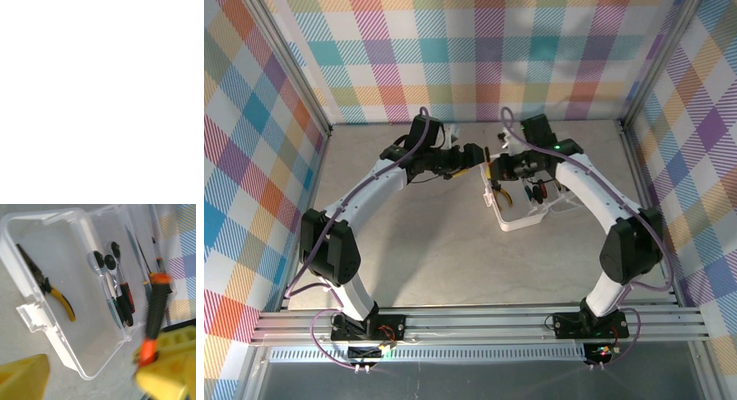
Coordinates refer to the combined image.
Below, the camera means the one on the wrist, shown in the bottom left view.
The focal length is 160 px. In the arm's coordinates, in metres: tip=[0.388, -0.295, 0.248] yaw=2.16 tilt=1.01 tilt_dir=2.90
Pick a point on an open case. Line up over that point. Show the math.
Open case: pixel (11, 257)
Spot straight below the gripper: (1, 342)
Offset right in the picture ≈ -0.013 m, after correcting for the viewing angle (in raw pixels, the point is right of the landing spot)
Offset up in the picture ≈ 0.111 m
Picture right, in the arm's axes = (cos(yaw), sin(yaw)) = (cos(2.16), sin(2.16)) = (-0.556, 0.831)
Picture up, in the arm's axes = (-sin(yaw), cos(yaw)) = (-0.831, -0.556)
Move = offset right × picture right + offset up × picture up = -0.013 × (-0.556, 0.831) + 0.111 × (-0.831, -0.556) = (-0.085, -0.073) m
Goal = tip + move = (0.388, -0.295) + (-0.085, -0.073) = (0.303, -0.368) m
Distance to move = √((-0.085)² + (-0.073)²) = 0.112 m
Lined up before moving (within 0.02 m)? 0.112 ≥ 0.02, so no
